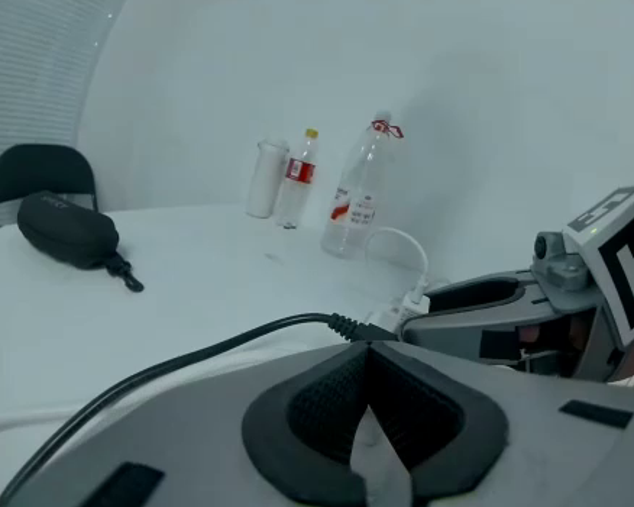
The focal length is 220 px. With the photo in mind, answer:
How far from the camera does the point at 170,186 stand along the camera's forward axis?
2.463 feet

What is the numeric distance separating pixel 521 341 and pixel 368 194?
353mm

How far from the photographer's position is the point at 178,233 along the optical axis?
0.35m

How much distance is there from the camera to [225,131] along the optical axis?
61.2 centimetres

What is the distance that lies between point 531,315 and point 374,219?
44.7cm

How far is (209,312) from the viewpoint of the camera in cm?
21.7

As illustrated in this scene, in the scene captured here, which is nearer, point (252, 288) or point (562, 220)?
point (252, 288)

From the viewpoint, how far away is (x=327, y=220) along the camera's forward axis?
45.1 cm

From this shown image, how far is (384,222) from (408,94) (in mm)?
319

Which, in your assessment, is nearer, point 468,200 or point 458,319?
point 458,319

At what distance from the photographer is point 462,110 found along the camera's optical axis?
365 millimetres

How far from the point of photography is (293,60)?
0.49 m

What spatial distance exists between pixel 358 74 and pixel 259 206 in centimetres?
41.6

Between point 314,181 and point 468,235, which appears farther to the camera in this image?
point 314,181

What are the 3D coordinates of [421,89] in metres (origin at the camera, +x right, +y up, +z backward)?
(0.230, 0.388, -0.389)

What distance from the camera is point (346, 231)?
42.9 cm

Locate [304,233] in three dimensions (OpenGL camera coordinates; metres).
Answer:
(-0.031, 0.048, -0.547)

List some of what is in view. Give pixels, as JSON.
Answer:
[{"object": "black plug", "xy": [353, 326]}]
